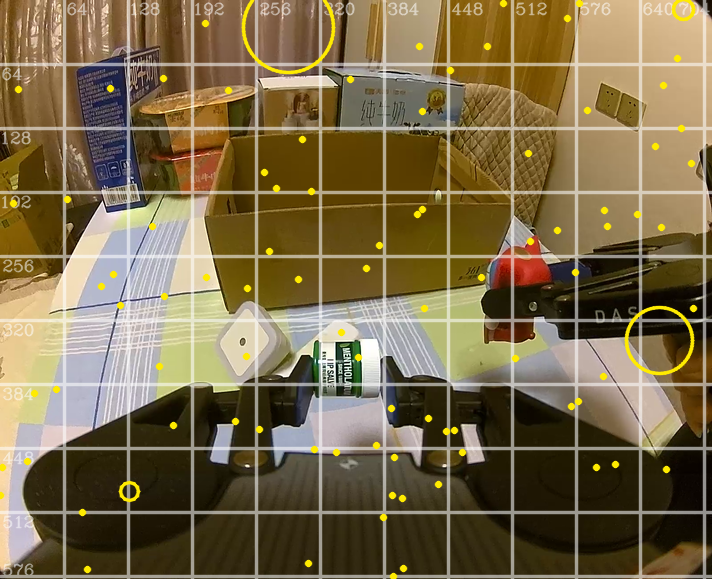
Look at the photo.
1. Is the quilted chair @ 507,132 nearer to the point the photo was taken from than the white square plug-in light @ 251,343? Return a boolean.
false
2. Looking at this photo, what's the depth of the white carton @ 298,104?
roughly 50.1 centimetres
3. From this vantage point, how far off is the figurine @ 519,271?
roughly 17.8 centimetres
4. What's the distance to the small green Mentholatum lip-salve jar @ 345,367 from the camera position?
roughly 13.9 centimetres
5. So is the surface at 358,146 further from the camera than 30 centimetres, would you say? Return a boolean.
true
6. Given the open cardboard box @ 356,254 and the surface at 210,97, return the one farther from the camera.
the surface at 210,97
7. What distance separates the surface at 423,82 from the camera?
roughly 53.6 centimetres
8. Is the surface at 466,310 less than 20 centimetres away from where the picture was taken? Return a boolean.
false
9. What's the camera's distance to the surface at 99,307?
roughly 33.7 centimetres
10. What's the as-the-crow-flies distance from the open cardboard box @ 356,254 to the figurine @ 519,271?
roughly 18.4 centimetres
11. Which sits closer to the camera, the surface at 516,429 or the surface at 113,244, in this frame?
the surface at 516,429
